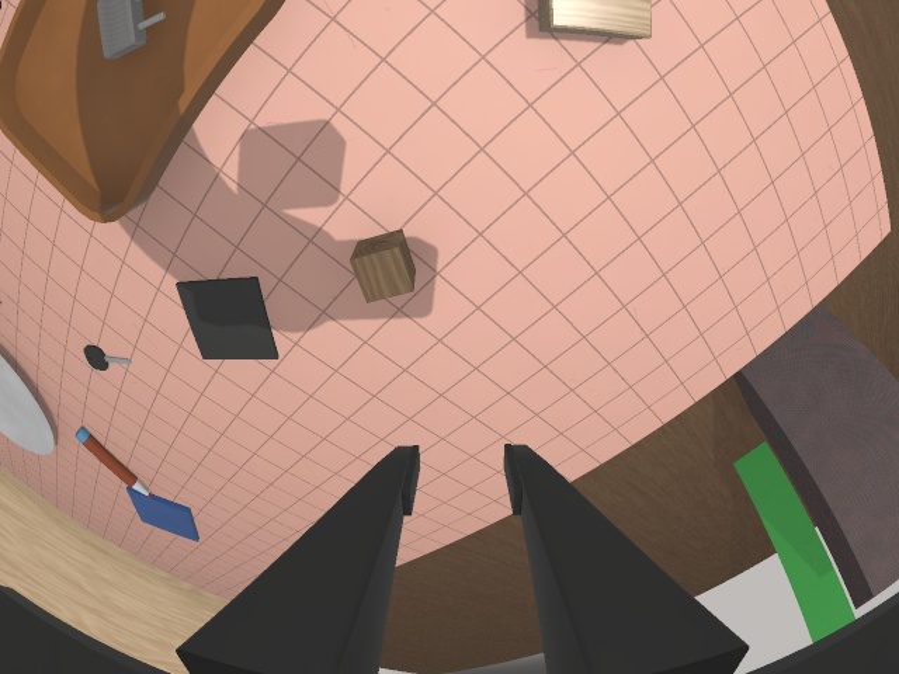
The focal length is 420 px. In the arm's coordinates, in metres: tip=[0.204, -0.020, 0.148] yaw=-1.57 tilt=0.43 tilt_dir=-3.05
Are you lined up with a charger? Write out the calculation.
Charger: at (122, 25)
Spot straight below the gripper: (448, 239)
Gap right in the picture: about -0.178 m
Gap up in the picture: about 0.161 m
Picture right, in the arm's axes = (cos(yaw), sin(yaw)) = (cos(-1.57), sin(-1.57)) = (0.001, -1.000)
Picture up, in the arm's axes = (-sin(yaw), cos(yaw)) = (1.000, 0.001)
Move = gap right * picture right + gap up * picture up = -0.178 * (0.001, -1.000) + 0.161 * (1.000, 0.001) = (0.161, 0.178) m
Target = tip + move = (0.204, -0.020) + (0.161, 0.178) = (0.365, 0.158) m
Distance to move = sqrt(0.161^2 + 0.178^2) = 0.240 m
Lined up (within 0.02 m)? 0.240 >= 0.02, so no
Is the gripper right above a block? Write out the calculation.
Block: at (384, 266)
Spot straight below the gripper: (448, 239)
Gap right in the picture: about -0.036 m
Gap up in the picture: about -0.003 m
Picture right, in the arm's axes = (cos(yaw), sin(yaw)) = (cos(-1.57), sin(-1.57)) = (0.001, -1.000)
Picture up, in the arm's axes = (-sin(yaw), cos(yaw)) = (1.000, 0.001)
Move = gap right * picture right + gap up * picture up = -0.036 * (0.001, -1.000) + (-0.003) * (1.000, 0.001) = (-0.003, 0.036) m
Target = tip + move = (0.204, -0.020) + (-0.003, 0.036) = (0.201, 0.016) m
Distance to move = sqrt((-0.003)^2 + 0.036^2) = 0.036 m
Lined up (within 0.02 m)? 0.036 >= 0.02, so no
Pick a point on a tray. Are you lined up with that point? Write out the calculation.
Tray: at (118, 96)
Spot straight below the gripper: (448, 239)
Gap right in the picture: about -0.202 m
Gap up in the picture: about 0.121 m
Picture right, in the arm's axes = (cos(yaw), sin(yaw)) = (cos(-1.57), sin(-1.57)) = (0.001, -1.000)
Picture up, in the arm's axes = (-sin(yaw), cos(yaw)) = (1.000, 0.001)
Move = gap right * picture right + gap up * picture up = -0.202 * (0.001, -1.000) + 0.121 * (1.000, 0.001) = (0.121, 0.202) m
Target = tip + move = (0.204, -0.020) + (0.121, 0.202) = (0.325, 0.182) m
Distance to move = sqrt(0.121^2 + 0.202^2) = 0.235 m
Lined up (within 0.02 m)? 0.235 >= 0.02, so no
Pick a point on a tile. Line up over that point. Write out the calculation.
Tile: at (228, 318)
Spot straight below the gripper: (448, 239)
Gap right in the picture: about -0.158 m
Gap up in the picture: about -0.047 m
Picture right, in the arm's axes = (cos(yaw), sin(yaw)) = (cos(-1.57), sin(-1.57)) = (0.001, -1.000)
Picture up, in the arm's axes = (-sin(yaw), cos(yaw)) = (1.000, 0.001)
Move = gap right * picture right + gap up * picture up = -0.158 * (0.001, -1.000) + (-0.047) * (1.000, 0.001) = (-0.047, 0.158) m
Target = tip + move = (0.204, -0.020) + (-0.047, 0.158) = (0.157, 0.138) m
Distance to move = sqrt((-0.047)^2 + 0.158^2) = 0.165 m
Already lined up (within 0.02 m)? 0.165 >= 0.02, so no
